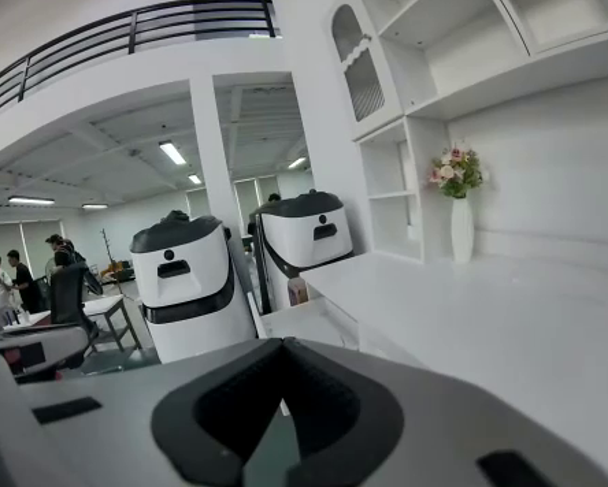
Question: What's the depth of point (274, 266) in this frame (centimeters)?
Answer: Its depth is about 124.8 cm.

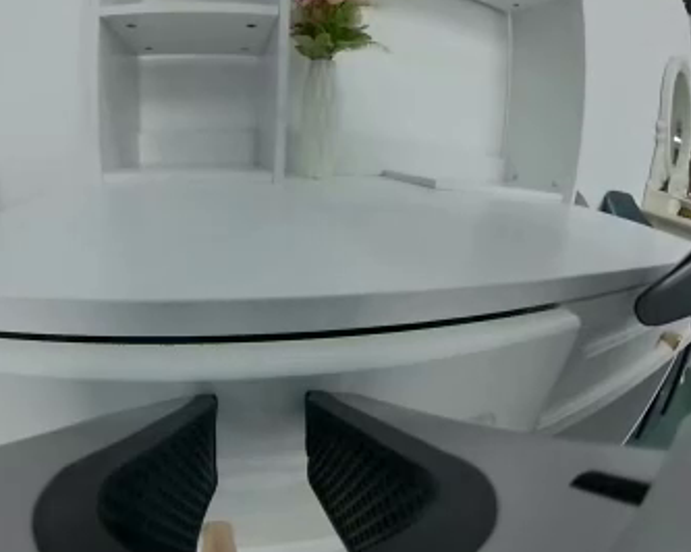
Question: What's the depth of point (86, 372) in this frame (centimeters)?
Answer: Its depth is about 9.1 cm.

